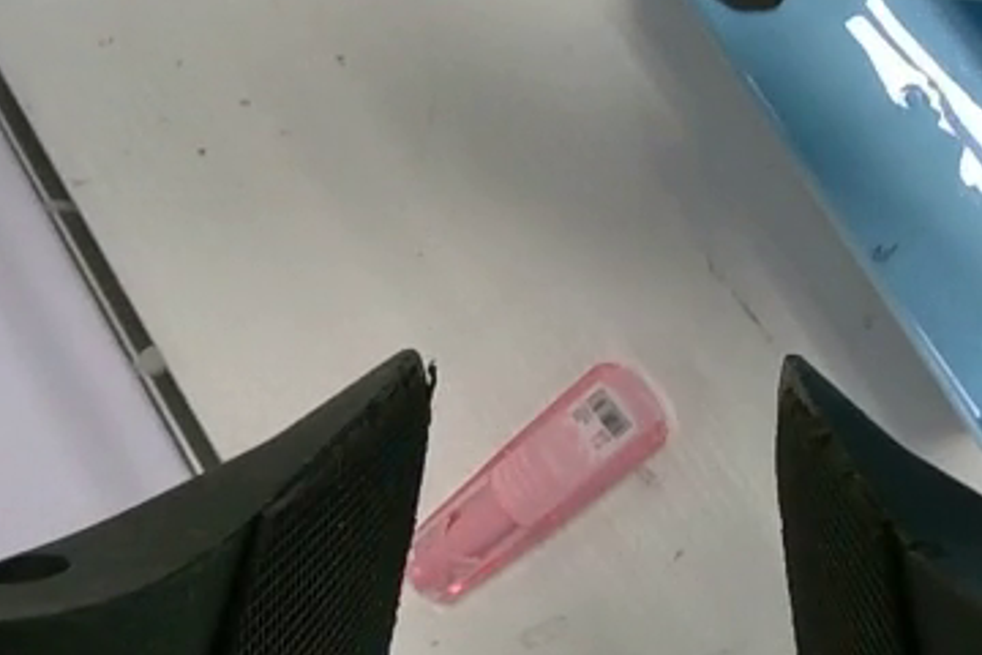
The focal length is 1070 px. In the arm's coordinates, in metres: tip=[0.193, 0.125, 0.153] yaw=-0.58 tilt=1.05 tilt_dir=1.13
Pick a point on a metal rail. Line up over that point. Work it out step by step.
Metal rail: pixel (66, 227)
Spot straight below the gripper: (745, 399)
Offset right in the image ≈ -0.224 m
Offset up in the image ≈ 0.055 m
Image right, in the arm's axes = (cos(yaw), sin(yaw)) = (cos(-0.58), sin(-0.58)) = (0.836, -0.548)
Image up, in the arm's axes = (-sin(yaw), cos(yaw)) = (0.548, 0.836)
Move = offset right * image right + offset up * image up = -0.224 * (0.836, -0.548) + 0.055 * (0.548, 0.836) = (-0.157, 0.169) m
Target = tip + move = (0.193, 0.125) + (-0.157, 0.169) = (0.036, 0.294) m
Length of the move = sqrt((-0.157)^2 + 0.169^2) = 0.231 m
Lined up to begin with (within 0.02 m)? 0.231 >= 0.02, so no
